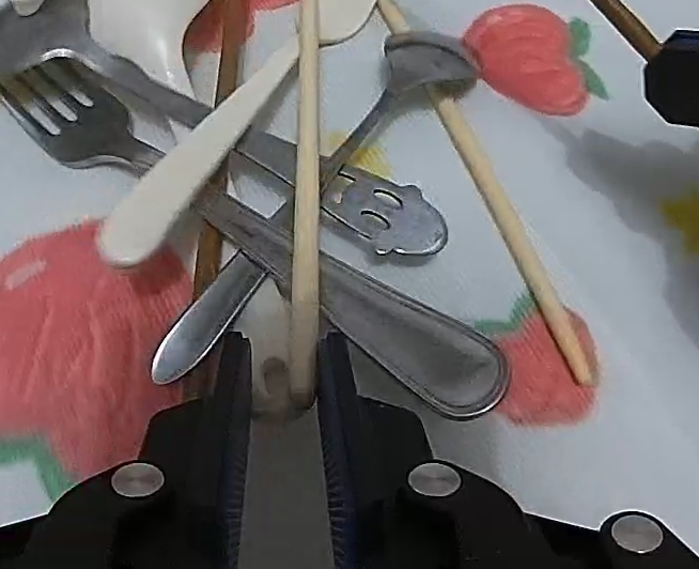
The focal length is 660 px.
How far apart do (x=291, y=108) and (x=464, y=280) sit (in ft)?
0.230

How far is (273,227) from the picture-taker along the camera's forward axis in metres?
0.165

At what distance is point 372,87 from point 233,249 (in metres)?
0.069

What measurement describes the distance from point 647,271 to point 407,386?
78mm

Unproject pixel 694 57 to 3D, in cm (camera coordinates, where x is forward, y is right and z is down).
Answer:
(12.3, 7.6, -4.6)

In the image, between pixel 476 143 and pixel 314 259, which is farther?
pixel 476 143

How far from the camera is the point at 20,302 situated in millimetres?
156

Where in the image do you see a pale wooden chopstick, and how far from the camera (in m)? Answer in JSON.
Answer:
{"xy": [308, 147], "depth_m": 0.172}

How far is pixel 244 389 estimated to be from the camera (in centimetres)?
10.9

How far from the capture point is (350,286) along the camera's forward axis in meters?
0.162

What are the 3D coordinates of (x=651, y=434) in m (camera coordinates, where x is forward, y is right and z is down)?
(0.155, 0.078, 0.041)

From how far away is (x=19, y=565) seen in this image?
71mm

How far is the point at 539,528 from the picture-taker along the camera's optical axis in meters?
0.081

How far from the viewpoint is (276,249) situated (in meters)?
0.162

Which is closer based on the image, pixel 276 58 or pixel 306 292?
pixel 306 292

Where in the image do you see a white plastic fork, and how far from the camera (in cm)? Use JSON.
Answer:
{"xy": [243, 104], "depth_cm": 17.3}

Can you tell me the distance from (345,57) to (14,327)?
127 millimetres

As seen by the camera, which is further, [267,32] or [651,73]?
[267,32]

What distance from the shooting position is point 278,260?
16.0 cm
